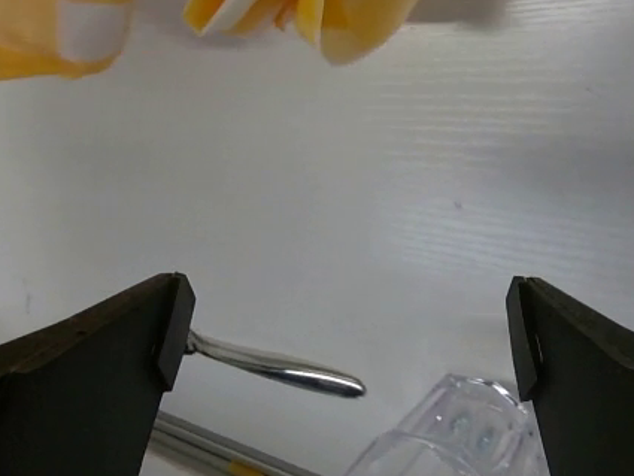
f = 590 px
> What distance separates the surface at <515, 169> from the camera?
roughly 8.7 in
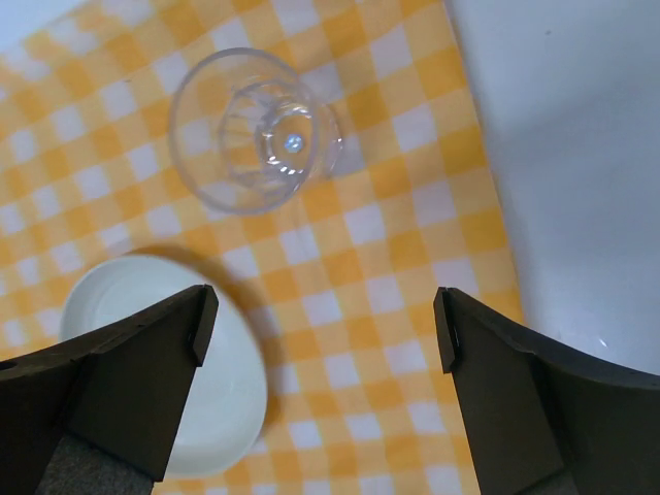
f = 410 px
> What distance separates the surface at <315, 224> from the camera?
roughly 11.5 in
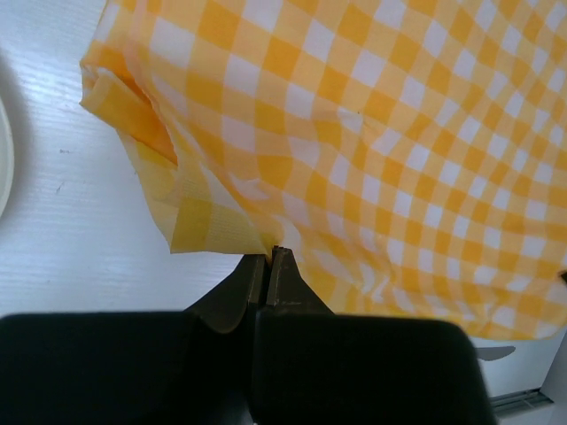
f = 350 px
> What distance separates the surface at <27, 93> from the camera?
roughly 8.3 in
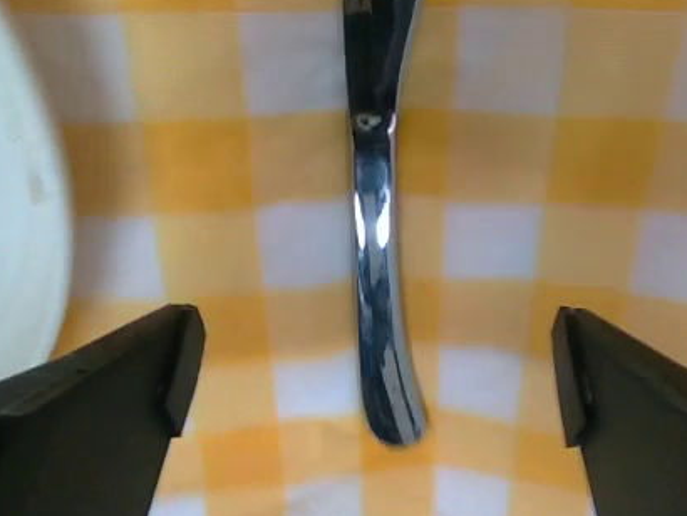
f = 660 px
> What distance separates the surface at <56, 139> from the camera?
roughly 6.4 in
